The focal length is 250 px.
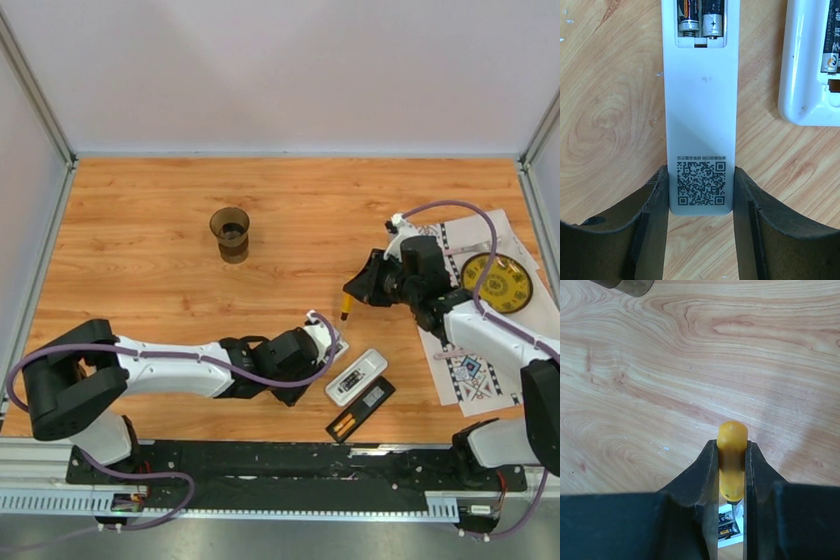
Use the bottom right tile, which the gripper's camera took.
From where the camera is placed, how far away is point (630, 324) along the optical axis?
1.127 feet

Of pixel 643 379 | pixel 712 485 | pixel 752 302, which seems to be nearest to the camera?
pixel 712 485

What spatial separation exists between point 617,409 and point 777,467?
24.2 cm

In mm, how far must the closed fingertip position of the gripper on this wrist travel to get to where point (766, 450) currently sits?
90

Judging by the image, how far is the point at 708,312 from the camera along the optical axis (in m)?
0.26

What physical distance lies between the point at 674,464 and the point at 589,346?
24.4 cm

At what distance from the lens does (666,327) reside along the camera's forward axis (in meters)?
0.30

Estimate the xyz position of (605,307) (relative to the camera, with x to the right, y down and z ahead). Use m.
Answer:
(-0.135, -0.163, 0.378)

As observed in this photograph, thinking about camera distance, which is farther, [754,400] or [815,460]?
[754,400]

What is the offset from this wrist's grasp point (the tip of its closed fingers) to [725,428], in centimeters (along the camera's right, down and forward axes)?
(0.1, -1.3, -2.2)

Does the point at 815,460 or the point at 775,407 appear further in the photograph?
the point at 775,407

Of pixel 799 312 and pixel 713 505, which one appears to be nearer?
pixel 713 505

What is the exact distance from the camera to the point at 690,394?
0.28 m

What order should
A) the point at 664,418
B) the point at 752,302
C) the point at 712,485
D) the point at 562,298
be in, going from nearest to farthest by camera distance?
the point at 712,485, the point at 752,302, the point at 664,418, the point at 562,298

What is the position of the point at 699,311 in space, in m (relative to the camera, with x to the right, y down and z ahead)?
(0.000, -0.116, 0.269)

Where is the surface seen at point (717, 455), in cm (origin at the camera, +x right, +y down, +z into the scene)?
(0.9, 1.7, 12.2)

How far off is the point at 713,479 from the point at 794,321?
0.558 ft

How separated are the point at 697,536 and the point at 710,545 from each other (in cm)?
2.6

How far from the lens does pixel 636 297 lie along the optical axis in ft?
1.10

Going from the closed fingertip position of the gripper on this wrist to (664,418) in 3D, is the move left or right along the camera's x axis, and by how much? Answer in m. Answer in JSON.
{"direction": "left", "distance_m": 0.054}

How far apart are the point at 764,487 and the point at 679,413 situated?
21.9 centimetres

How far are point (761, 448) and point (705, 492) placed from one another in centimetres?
16.0

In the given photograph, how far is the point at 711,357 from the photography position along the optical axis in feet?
0.86

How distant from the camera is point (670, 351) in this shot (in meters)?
0.30

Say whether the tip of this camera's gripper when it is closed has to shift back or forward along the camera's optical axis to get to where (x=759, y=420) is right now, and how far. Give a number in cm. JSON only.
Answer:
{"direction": "forward", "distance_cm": 7.9}

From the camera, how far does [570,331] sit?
445 mm

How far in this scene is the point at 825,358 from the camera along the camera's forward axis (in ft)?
0.62
